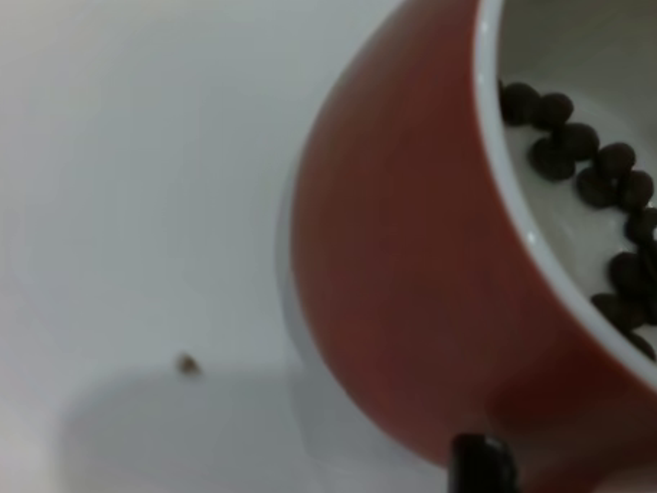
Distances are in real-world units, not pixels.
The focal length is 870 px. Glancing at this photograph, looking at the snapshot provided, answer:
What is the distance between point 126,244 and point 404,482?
0.073 metres

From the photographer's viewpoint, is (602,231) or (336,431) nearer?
(336,431)

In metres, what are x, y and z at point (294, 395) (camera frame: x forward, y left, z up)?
(0.172, 0.007, -0.029)

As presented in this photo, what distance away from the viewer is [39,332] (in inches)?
6.36

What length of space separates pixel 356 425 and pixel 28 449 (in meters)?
0.063

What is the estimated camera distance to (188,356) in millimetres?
169

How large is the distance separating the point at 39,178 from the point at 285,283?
0.052 meters

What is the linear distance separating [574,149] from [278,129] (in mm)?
68

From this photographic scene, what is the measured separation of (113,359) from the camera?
16.4 cm

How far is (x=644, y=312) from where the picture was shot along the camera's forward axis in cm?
19.7

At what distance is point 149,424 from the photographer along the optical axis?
0.537 feet

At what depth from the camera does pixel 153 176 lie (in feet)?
0.583

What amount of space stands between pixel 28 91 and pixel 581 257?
0.405 ft

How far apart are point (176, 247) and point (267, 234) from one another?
1.8cm

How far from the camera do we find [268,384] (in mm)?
171

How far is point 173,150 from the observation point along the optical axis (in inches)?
7.09

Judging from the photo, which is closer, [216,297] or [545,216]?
[216,297]

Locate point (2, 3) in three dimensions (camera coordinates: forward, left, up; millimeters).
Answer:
(178, 65, 49)

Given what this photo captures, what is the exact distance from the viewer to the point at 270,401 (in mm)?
170

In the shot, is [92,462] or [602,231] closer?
[92,462]

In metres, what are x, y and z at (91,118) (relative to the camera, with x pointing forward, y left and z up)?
(0.178, 0.048, 0.026)
